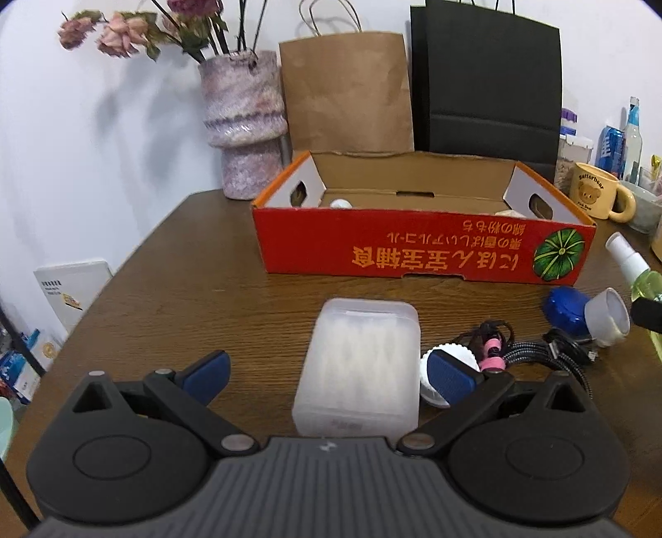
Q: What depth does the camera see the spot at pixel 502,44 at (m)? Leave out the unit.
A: 0.318
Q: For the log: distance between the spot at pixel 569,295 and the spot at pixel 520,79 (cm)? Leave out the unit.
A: 36.8
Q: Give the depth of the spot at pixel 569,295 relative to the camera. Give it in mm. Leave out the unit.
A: 213
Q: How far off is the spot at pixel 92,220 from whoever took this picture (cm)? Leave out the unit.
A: 62.3
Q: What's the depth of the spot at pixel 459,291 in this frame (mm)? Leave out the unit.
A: 259
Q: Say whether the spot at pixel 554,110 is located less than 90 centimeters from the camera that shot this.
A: yes
